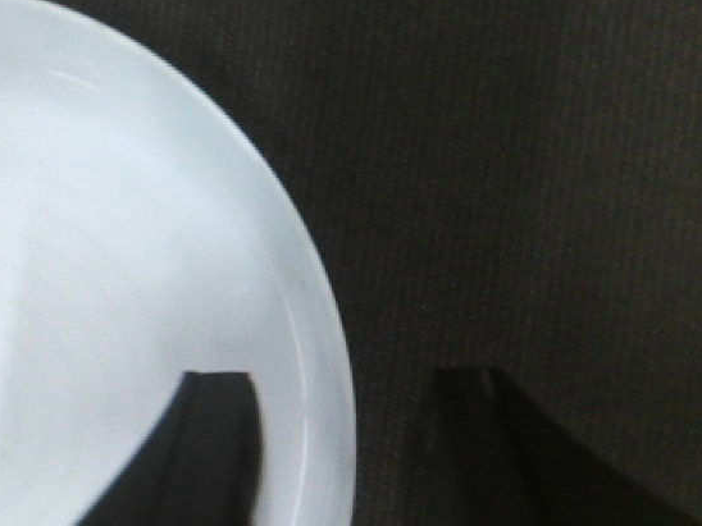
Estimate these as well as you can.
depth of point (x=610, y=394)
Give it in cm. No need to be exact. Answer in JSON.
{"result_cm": 14}
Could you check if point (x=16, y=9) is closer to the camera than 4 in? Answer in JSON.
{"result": false}
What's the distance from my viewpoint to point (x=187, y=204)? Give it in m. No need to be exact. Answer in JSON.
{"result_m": 0.14}
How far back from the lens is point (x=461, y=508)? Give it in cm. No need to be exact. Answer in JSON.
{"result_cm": 8}
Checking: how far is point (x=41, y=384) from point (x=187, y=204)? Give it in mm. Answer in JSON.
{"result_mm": 52}
